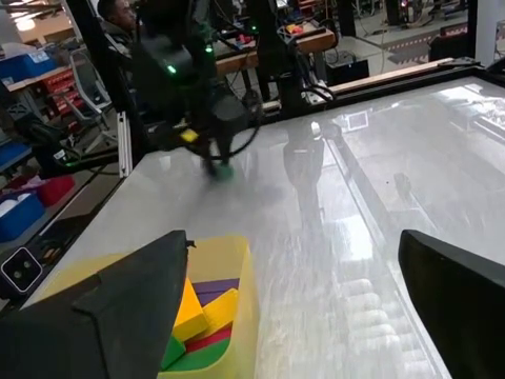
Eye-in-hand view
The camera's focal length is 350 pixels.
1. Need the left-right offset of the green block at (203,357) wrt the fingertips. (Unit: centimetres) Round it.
left: 5 centimetres
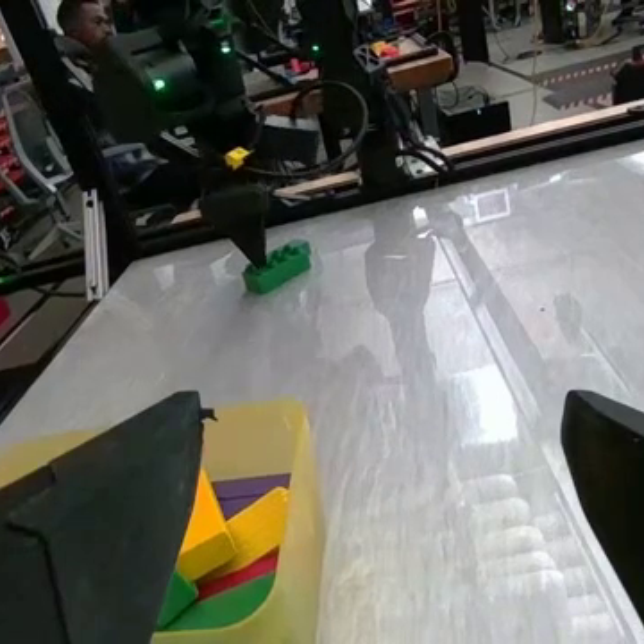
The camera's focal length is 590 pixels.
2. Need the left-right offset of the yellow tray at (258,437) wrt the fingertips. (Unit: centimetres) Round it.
left: 4 centimetres
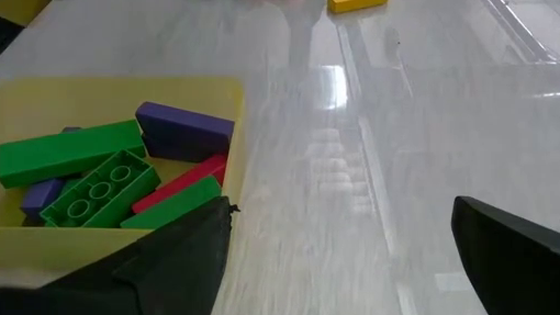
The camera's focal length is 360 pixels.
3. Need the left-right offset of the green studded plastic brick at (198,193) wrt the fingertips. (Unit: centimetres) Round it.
left: 8 centimetres
